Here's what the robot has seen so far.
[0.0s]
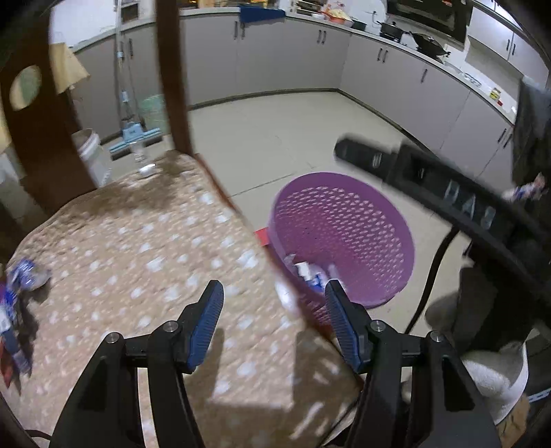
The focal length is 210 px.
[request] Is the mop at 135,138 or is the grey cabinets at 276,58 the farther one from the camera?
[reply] grey cabinets
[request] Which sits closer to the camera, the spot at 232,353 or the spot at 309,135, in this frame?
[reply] spot at 232,353
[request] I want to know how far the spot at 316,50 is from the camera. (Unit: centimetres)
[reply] 132.2
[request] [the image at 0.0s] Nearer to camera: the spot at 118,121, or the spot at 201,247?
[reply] spot at 201,247
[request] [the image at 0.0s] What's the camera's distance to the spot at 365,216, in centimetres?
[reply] 34.7
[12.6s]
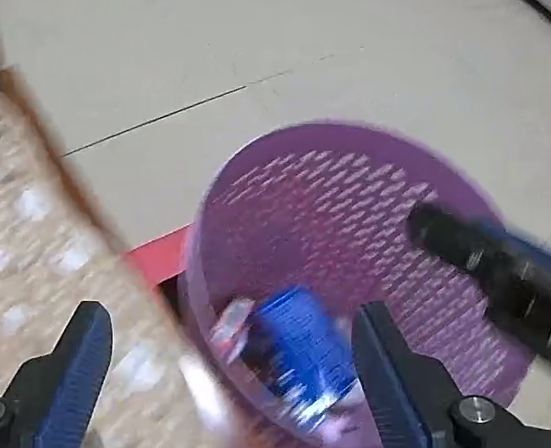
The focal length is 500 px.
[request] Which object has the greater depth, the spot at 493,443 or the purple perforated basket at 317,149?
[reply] purple perforated basket at 317,149
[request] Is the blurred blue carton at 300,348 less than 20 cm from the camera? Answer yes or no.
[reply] no
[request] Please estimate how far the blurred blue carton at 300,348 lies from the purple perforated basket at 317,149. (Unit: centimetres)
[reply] 15.1
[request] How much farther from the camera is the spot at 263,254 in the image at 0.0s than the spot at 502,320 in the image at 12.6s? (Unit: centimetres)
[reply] 9.6
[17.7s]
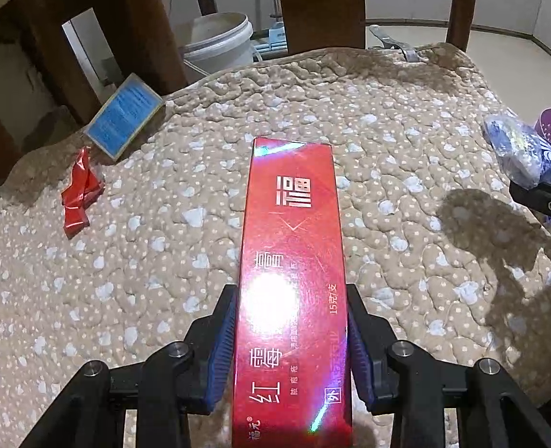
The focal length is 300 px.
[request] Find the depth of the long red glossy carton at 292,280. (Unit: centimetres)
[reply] 10.5
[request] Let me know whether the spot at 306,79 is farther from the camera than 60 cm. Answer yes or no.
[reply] no
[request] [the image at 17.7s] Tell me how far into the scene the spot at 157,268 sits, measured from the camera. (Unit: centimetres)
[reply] 20.4
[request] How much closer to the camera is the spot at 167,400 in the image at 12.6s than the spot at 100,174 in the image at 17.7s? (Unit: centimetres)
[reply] 8.5
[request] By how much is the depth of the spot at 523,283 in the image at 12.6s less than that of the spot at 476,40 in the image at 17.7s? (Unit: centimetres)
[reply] 107.5
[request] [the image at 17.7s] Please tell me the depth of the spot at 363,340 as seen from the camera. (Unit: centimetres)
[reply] 8.1
